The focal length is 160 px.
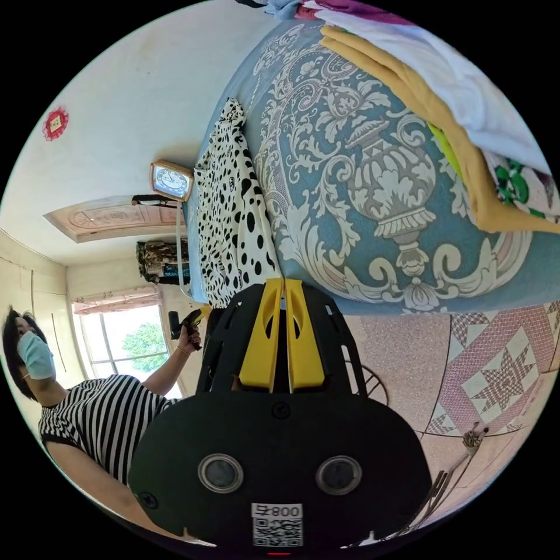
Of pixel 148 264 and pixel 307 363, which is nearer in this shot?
pixel 307 363

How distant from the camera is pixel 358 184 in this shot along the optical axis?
113 mm

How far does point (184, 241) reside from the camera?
7.906 ft

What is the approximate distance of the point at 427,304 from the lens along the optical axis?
0.298 ft

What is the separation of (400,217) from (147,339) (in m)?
4.278

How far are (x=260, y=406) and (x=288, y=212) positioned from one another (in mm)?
196

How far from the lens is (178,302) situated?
3.073 metres

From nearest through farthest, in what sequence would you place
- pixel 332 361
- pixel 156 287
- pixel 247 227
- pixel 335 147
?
pixel 332 361, pixel 335 147, pixel 247 227, pixel 156 287

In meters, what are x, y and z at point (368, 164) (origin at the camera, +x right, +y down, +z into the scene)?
(0.071, -0.098, 0.101)

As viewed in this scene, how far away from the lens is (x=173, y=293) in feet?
9.886

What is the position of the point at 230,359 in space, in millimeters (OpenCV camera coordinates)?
(-23, 33, 66)

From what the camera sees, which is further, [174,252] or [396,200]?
[174,252]

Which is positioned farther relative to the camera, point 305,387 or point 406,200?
point 406,200

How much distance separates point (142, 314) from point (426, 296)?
13.454ft

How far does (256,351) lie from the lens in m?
0.070

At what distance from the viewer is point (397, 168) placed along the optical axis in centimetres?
8.3

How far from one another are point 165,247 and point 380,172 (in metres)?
2.909

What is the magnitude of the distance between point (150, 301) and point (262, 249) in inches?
143.35

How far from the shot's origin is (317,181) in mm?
147

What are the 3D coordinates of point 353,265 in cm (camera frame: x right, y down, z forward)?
(6.1, -1.6, 12.9)

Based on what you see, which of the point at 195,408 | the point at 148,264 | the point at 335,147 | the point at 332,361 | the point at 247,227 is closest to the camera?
the point at 195,408

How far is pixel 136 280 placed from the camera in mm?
2580

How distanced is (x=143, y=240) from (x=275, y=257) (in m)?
2.999
